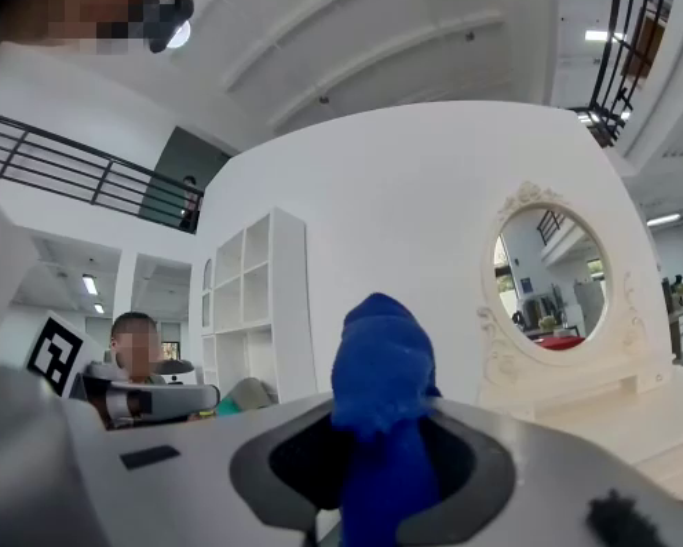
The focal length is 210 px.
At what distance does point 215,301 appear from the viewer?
1.394 meters

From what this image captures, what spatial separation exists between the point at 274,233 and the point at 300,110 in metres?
4.773

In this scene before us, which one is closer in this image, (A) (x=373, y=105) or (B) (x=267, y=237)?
(B) (x=267, y=237)

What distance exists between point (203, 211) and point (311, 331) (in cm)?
284.3

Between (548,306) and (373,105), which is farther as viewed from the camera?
(373,105)

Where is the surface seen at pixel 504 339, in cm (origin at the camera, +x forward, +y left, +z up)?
(57.0, -57.1, -23.0)

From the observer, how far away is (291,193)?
5.028 feet

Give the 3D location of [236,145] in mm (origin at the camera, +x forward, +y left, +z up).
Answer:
(3839, 2220, 2617)

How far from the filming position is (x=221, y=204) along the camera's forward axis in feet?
7.907

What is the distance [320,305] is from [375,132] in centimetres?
112.2

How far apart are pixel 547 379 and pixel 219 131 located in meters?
5.440

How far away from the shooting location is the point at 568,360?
0.411 m

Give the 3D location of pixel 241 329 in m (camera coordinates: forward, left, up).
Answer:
(1.166, 0.594, -0.320)

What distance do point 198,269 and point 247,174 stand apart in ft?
4.194

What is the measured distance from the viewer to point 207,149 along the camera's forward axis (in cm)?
400.7

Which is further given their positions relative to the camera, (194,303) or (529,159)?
(194,303)

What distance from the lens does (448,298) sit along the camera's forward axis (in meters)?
0.760

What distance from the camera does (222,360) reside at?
4.250 feet

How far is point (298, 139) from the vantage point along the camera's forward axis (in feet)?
5.593

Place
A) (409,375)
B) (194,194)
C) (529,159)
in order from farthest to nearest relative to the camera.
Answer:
1. (194,194)
2. (529,159)
3. (409,375)

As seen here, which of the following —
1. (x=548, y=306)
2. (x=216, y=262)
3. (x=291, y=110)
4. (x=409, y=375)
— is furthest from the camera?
(x=291, y=110)

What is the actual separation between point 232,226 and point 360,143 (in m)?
1.497

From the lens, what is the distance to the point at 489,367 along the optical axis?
57.9cm
